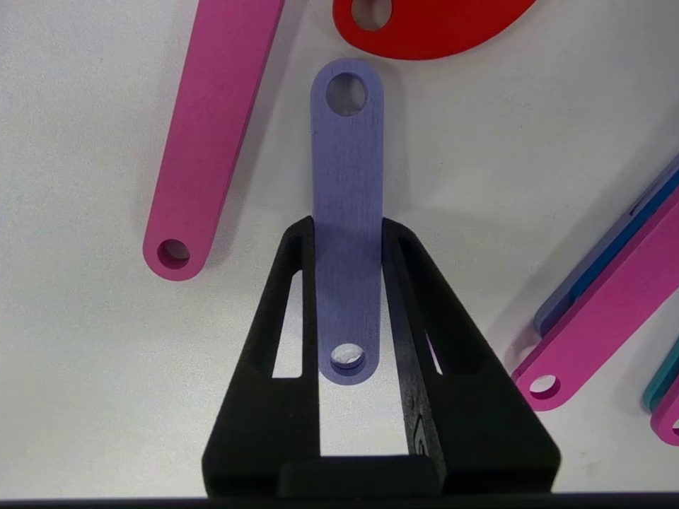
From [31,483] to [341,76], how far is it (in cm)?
18.0

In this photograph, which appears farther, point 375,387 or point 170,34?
point 375,387

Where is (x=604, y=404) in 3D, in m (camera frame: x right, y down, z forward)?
(0.092, 0.052, 0.163)

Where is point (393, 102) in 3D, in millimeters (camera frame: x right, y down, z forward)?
(14, -39, 119)

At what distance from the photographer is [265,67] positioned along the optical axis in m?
0.113

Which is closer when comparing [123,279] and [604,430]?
[123,279]

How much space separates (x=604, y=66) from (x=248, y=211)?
0.328 feet

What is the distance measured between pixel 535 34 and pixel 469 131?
0.089 feet

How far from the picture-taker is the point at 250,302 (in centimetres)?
13.9

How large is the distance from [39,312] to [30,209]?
1.33 inches

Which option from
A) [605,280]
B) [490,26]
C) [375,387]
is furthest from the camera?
[375,387]

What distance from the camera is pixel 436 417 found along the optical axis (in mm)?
72

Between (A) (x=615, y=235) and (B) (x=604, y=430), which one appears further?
(B) (x=604, y=430)

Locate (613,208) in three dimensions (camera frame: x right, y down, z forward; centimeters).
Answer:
(7.8, -1.3, 13.4)

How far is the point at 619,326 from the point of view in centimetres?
13.7

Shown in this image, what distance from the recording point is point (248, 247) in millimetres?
132

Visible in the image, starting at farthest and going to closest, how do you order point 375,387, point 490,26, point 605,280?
point 375,387
point 605,280
point 490,26

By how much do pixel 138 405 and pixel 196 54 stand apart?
0.375 feet

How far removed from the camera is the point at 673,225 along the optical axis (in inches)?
4.93

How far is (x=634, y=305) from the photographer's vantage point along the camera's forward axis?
135 millimetres

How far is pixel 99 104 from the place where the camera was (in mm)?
114

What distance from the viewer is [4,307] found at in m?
0.134

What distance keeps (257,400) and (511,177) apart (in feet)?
0.306
